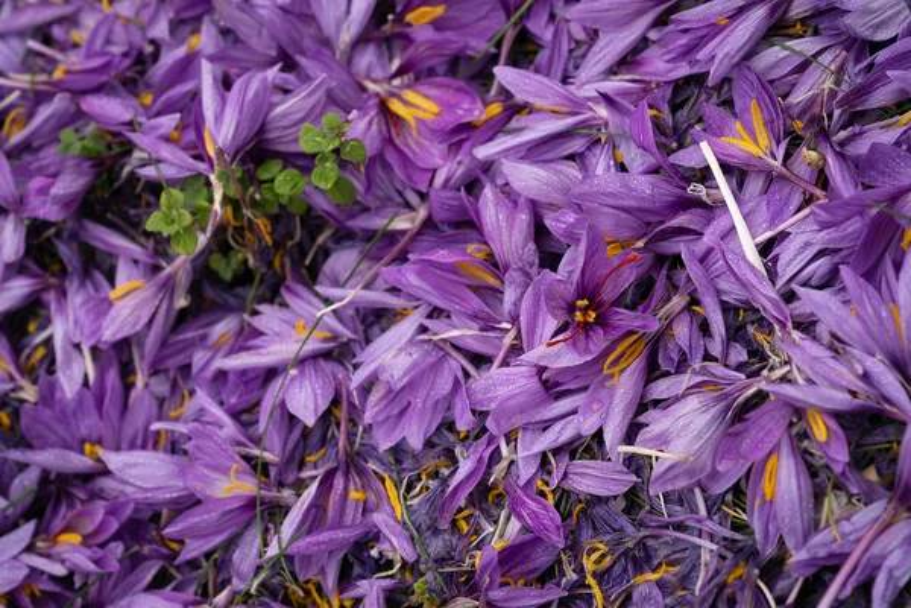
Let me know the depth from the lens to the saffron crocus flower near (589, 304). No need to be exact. Approx. 43 centimetres.
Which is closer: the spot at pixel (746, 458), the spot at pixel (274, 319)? The spot at pixel (746, 458).
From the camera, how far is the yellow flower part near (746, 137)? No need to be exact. Approx. 43 centimetres.
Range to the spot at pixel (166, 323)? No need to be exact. Approx. 51 centimetres.
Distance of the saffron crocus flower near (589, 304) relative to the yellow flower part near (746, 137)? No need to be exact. Approx. 7 centimetres.
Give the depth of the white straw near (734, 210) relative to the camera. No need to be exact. Approx. 43 centimetres.
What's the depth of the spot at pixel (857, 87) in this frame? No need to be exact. Approx. 42 centimetres.
